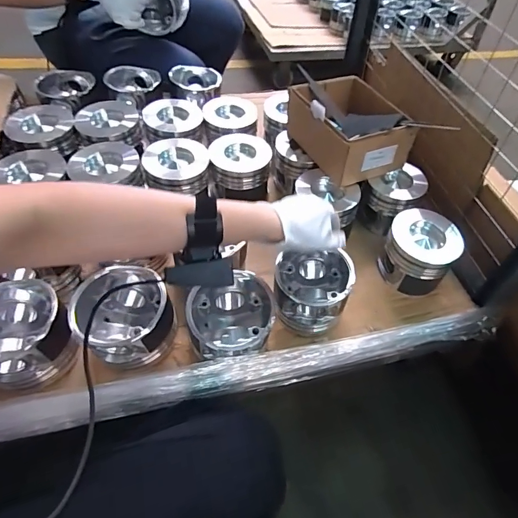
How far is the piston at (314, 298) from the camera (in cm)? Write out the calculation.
Edges: (314, 252), (314, 336)
Physical size ≈ 12.8 cm
Size in the image = 336 − 252 = 84 px
Focal length ≈ 380 px
Depth = focal length × physical size ÷ size in the image = 380 × 12.8 ÷ 84 = 57.9 cm
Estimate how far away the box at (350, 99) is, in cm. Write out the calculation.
Edges: (287, 131), (418, 131)
Physical size ≈ 24.2 cm
Size in the image = 418 − 287 = 131 px
Depth = focal length × physical size ÷ size in the image = 380 × 24.2 ÷ 131 = 70.2 cm
